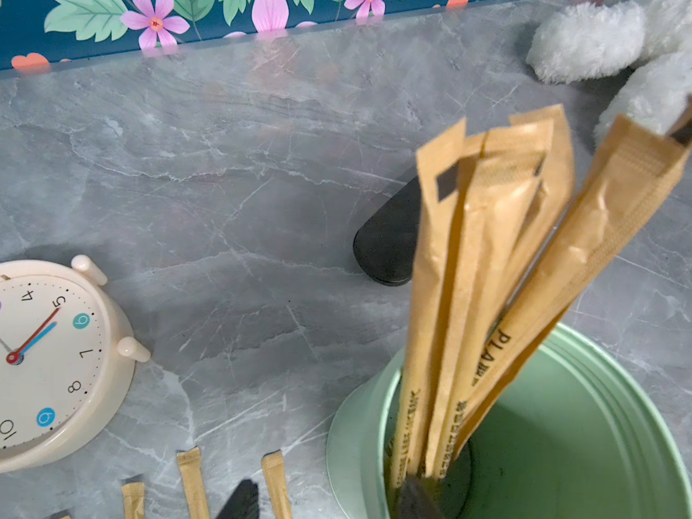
The gripper needs to line up with the clock; what side-to-side move does that take in m?
=> 0.202 m to the left
what's the forward distance to the clock from the fingertips along the tool axis
(in m)
=> 0.119 m
